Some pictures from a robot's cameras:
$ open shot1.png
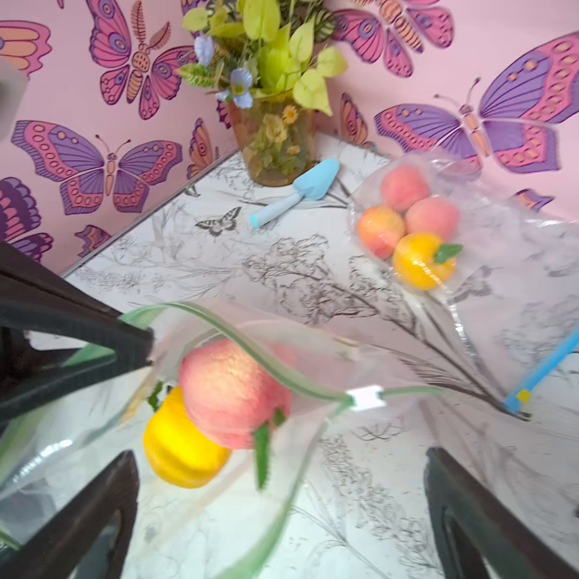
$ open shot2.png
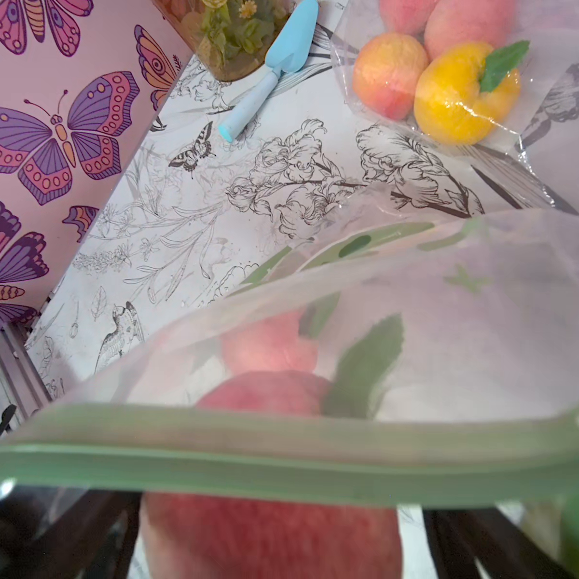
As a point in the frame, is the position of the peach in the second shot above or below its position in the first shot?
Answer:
Above.
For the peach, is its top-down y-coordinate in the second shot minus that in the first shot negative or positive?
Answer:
Negative.
